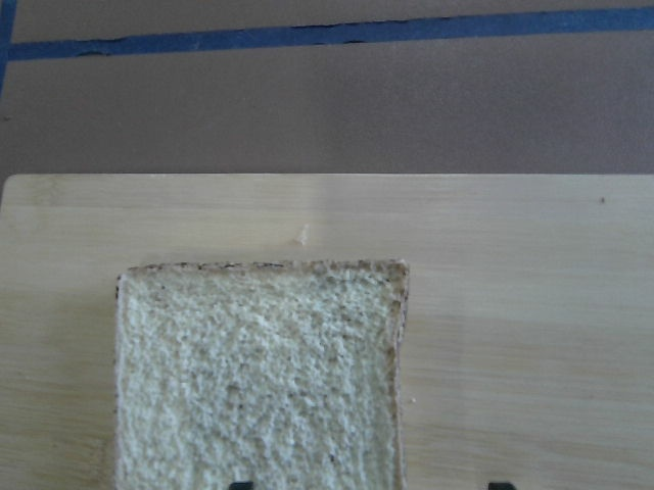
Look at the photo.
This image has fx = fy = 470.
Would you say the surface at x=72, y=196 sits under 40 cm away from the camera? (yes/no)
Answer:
yes
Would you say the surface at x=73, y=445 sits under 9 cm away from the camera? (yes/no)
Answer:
no
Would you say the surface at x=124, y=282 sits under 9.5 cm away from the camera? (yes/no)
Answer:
no
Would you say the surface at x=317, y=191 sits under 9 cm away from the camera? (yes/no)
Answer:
no
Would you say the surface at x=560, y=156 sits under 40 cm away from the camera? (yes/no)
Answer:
yes
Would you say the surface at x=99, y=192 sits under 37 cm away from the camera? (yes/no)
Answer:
yes
